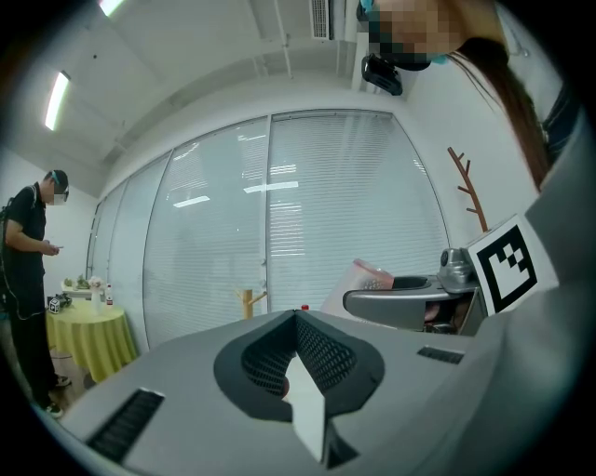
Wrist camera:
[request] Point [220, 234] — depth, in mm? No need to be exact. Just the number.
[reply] 738
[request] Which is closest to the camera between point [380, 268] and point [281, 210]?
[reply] point [380, 268]
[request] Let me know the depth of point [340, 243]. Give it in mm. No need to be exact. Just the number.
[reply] 673
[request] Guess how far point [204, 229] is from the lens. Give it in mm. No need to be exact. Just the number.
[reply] 757
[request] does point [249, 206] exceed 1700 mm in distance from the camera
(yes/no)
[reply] No
